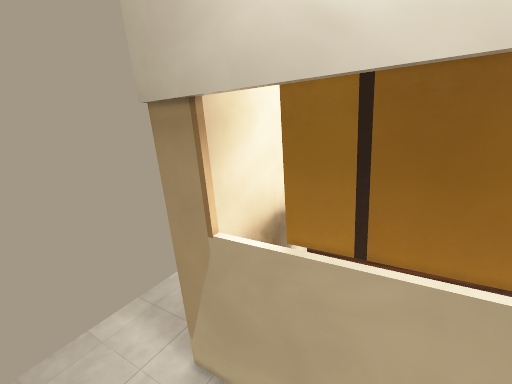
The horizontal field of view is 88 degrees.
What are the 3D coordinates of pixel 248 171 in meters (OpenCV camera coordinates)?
(-0.039, -0.107, 1.386)

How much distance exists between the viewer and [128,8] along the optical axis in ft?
3.25

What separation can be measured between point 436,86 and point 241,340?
1228 mm

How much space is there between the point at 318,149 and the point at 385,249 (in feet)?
1.24

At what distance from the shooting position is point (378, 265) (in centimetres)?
130.5

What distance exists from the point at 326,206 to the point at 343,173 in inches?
5.08

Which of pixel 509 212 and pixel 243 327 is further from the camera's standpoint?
pixel 243 327

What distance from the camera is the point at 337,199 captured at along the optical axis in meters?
0.87

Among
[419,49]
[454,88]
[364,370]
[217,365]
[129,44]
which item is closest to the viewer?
[419,49]

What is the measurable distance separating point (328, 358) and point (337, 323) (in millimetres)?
175

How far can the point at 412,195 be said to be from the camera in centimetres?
75.1

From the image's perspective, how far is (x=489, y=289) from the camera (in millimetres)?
1084

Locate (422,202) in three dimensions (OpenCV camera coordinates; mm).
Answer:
(464, 29, 742)

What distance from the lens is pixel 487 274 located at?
70.7 centimetres

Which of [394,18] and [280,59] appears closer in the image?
[394,18]

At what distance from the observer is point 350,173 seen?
0.83 meters

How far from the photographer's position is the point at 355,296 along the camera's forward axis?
859mm

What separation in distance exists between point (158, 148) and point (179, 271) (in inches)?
24.62

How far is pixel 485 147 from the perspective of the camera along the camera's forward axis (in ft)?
2.09

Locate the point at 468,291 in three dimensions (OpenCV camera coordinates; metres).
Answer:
(0.558, 0.261, 0.700)

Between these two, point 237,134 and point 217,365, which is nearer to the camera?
point 237,134

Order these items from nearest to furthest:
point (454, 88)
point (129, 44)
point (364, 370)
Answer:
point (454, 88) < point (364, 370) < point (129, 44)

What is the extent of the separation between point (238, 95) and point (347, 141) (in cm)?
65.3
